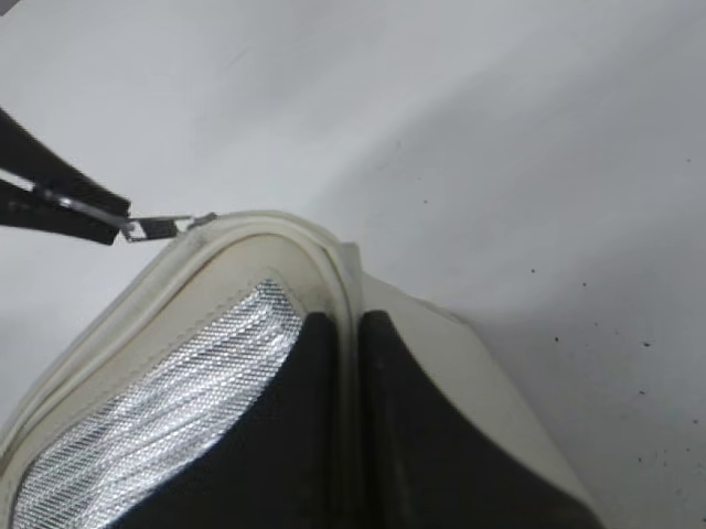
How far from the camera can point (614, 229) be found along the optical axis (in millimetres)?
199

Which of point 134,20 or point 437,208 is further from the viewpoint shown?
point 134,20

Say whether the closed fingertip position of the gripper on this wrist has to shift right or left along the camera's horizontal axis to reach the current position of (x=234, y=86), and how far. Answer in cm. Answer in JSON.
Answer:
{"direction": "left", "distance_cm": 7.0}

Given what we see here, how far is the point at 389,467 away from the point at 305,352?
36 millimetres

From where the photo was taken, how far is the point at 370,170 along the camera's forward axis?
256mm

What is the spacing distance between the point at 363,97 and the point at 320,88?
2.9 centimetres

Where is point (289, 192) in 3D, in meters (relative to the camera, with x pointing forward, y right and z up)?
(0.278, -0.034, 0.027)

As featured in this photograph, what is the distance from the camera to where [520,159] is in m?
0.22

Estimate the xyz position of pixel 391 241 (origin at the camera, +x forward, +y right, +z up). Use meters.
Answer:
(0.239, 0.016, 0.001)

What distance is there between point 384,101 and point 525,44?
6.8 centimetres

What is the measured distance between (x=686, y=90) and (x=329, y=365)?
18.0 centimetres

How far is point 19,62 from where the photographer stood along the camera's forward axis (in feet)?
1.49

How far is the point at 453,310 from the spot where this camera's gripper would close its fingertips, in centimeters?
10.6

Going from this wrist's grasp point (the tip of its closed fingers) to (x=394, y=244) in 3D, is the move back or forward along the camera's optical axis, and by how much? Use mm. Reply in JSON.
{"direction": "forward", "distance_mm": 117}

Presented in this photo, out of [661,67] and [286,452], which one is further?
[661,67]

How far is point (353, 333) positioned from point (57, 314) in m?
0.30

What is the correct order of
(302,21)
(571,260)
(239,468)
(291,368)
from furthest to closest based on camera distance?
(302,21) → (571,260) → (291,368) → (239,468)

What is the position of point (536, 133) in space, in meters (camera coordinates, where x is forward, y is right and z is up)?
(0.220, 0.073, 0.045)

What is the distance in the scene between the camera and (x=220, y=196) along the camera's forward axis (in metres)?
0.30

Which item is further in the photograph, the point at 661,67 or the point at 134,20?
the point at 134,20

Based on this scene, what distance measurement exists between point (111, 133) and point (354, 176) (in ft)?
0.65

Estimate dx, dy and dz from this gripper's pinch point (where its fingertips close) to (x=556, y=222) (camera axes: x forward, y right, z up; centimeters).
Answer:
(8.8, 7.8, 3.4)

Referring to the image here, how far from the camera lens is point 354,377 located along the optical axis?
10.5 cm

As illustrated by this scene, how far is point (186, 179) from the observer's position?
1.040 feet

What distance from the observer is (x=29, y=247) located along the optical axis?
0.38 metres

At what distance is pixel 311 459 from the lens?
6.8 centimetres

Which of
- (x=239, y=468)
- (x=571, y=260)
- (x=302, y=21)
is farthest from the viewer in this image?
(x=302, y=21)
